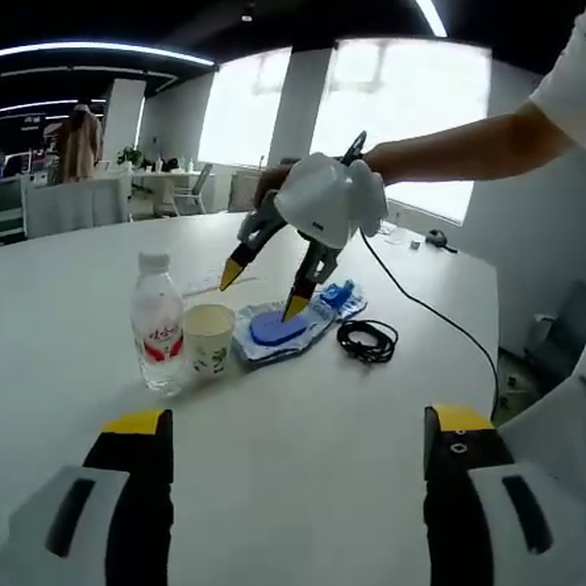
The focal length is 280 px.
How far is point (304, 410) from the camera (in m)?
0.324
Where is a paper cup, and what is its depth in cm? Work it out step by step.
Pixel: (210, 321)
Edges: (208, 304), (208, 377)
Size in pixels = 377 - 304 = 73 px
Actual size ~ 9.4 cm
Depth = focal length * actual size / size in pixels = 280 * 9.4 / 73 = 36.1 cm
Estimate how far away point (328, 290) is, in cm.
64.7
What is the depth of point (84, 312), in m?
0.383
